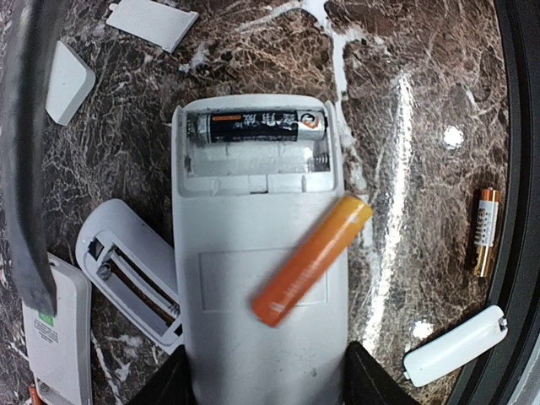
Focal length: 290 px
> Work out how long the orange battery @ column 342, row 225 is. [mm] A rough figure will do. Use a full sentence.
Tip to tip, the orange battery @ column 342, row 225 measures about 45 mm.
